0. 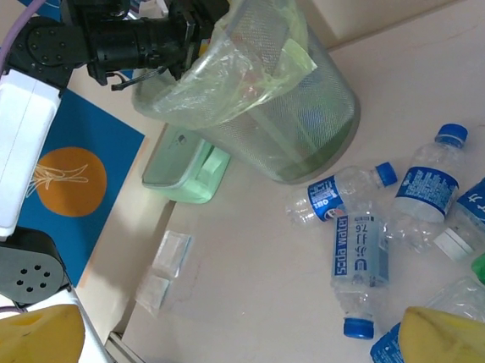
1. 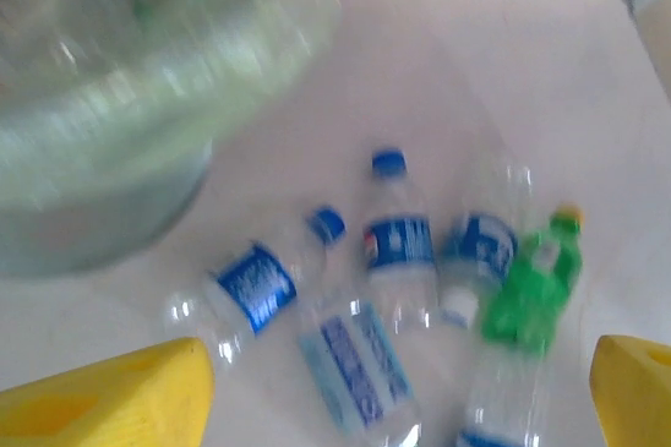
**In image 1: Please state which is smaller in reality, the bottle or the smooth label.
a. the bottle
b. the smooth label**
b

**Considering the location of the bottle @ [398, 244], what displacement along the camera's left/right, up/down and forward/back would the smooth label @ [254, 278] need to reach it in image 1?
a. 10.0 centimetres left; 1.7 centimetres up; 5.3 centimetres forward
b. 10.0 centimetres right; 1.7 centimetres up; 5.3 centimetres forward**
b

